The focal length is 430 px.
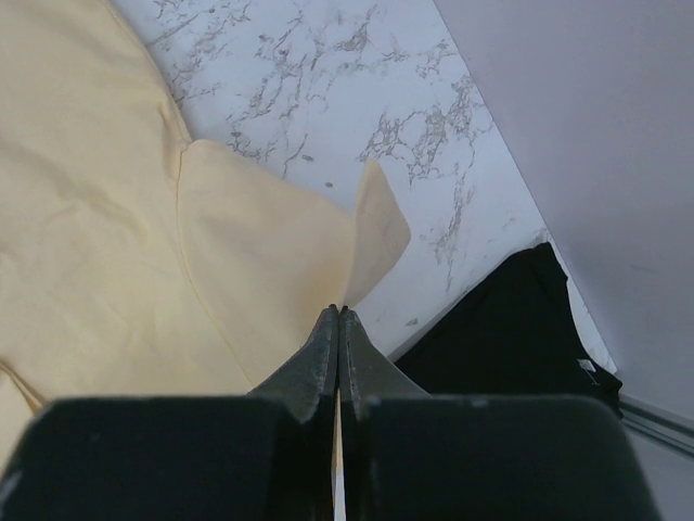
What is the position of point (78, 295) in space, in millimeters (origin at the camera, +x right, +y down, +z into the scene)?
(-180, 23, 284)

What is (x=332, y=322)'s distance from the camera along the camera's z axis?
0.129 m

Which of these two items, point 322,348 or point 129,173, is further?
point 129,173

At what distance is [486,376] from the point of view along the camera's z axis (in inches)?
15.16

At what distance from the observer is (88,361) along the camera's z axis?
290 mm

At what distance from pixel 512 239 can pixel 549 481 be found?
16.33 inches

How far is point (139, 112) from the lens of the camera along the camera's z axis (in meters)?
0.285

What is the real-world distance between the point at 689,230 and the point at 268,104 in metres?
0.326

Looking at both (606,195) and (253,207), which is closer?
(253,207)

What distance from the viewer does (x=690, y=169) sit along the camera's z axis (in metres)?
0.280

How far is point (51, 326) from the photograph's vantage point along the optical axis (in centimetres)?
27.9

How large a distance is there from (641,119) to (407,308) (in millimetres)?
222

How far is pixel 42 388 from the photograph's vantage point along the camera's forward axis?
0.281 meters

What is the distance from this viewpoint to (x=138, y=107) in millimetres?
285

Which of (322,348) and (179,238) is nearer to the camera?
(322,348)

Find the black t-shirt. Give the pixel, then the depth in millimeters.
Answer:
(493,330), 384 millimeters

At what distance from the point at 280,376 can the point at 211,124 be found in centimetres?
26.4

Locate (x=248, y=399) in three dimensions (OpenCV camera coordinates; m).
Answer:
(-0.008, 0.011, 0.034)
